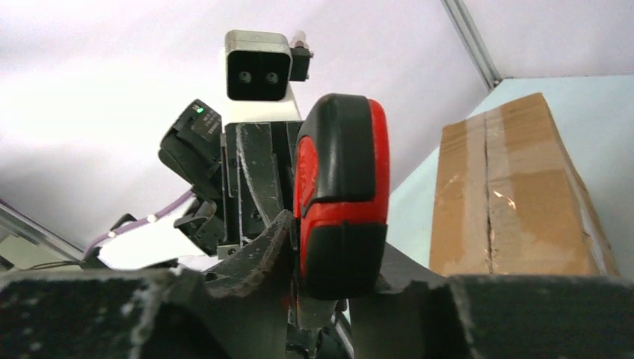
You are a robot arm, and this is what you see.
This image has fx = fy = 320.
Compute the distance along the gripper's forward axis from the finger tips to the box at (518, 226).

~0.072 m.

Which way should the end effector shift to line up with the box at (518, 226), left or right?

Right.

